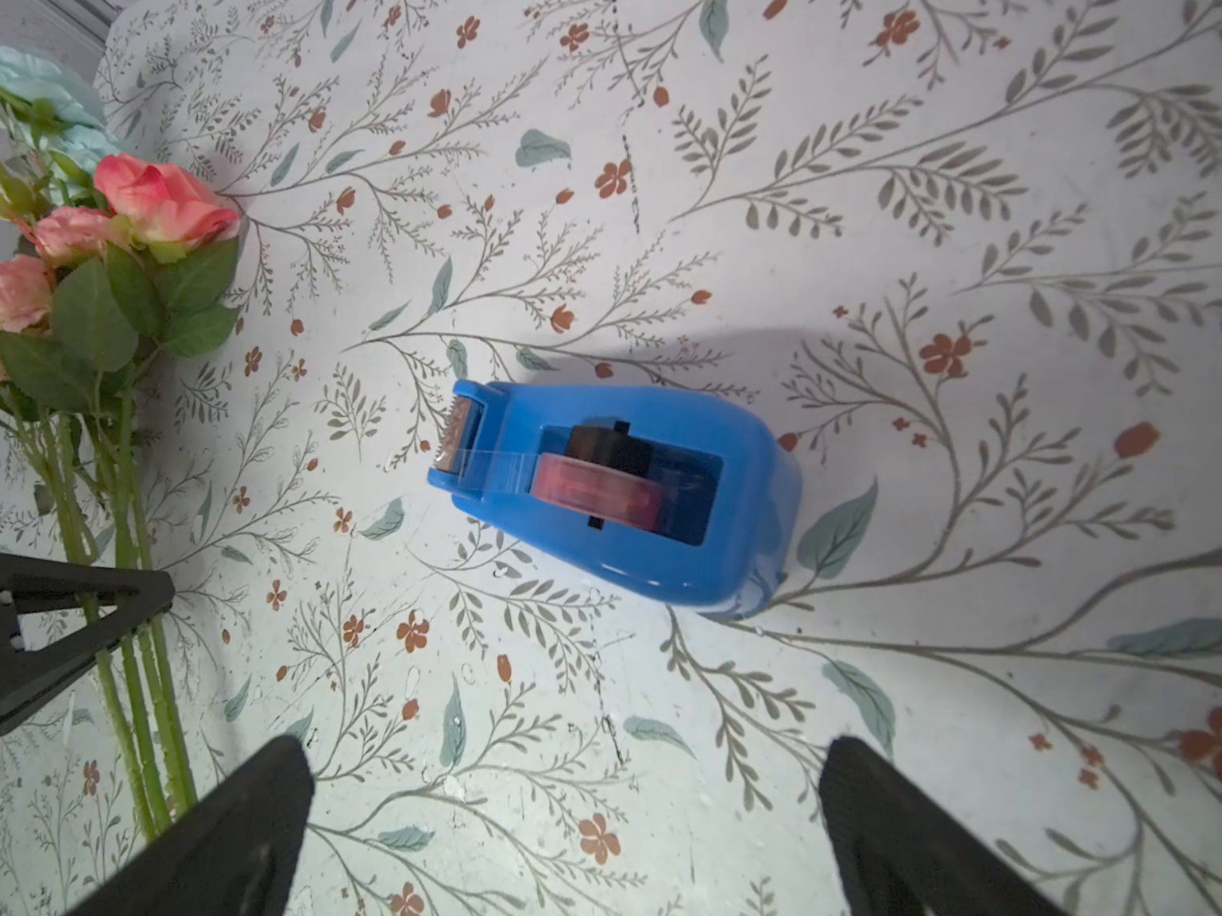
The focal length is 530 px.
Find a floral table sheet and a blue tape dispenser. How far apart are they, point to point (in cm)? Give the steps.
Floral table sheet: pixel (964, 229), depth ≈ 16.6 cm
Blue tape dispenser: pixel (646, 481), depth ≈ 14.5 cm
Difference in the image plane ≈ 12.6 cm
Depth difference = 16.6 - 14.5 = 2.1 cm
Straight-line distance = √(difference in the image plane² + depth difference²) = √(12.6² + 2.1²) = 12.8 cm
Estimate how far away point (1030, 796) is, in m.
0.136
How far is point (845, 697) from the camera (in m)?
0.158
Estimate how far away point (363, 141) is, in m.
0.314
